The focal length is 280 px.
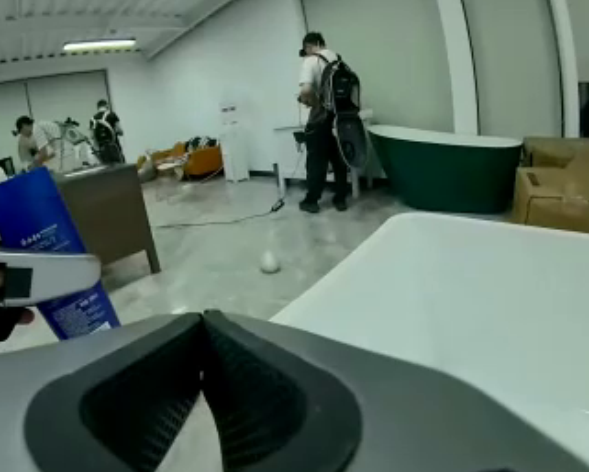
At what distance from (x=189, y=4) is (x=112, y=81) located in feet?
6.51

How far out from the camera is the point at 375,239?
28.25 inches

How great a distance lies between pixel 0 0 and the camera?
114.4 centimetres

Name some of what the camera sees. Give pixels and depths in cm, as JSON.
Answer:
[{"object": "bottle", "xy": [52, 243], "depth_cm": 15.0}]

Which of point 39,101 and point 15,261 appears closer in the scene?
point 15,261

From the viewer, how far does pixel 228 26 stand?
10.654 ft

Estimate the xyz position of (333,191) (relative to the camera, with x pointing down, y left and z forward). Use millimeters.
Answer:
(-454, -415, 2998)

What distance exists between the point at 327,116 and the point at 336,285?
1864mm

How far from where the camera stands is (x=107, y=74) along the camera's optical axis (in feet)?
11.68

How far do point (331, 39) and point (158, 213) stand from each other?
9.200 feet

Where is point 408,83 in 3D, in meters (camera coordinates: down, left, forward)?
(-1.447, -1.226, 2.581)

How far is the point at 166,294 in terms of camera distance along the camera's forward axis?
146.8 centimetres

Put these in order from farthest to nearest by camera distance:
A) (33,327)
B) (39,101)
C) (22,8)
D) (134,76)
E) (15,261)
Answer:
1. (134,76)
2. (39,101)
3. (22,8)
4. (33,327)
5. (15,261)

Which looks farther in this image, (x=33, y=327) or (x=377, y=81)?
(x=377, y=81)

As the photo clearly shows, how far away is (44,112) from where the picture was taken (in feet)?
9.92

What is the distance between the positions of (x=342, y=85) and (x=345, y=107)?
0.559 ft

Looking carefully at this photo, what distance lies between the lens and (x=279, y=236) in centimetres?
213.4

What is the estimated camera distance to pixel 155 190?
373.6cm
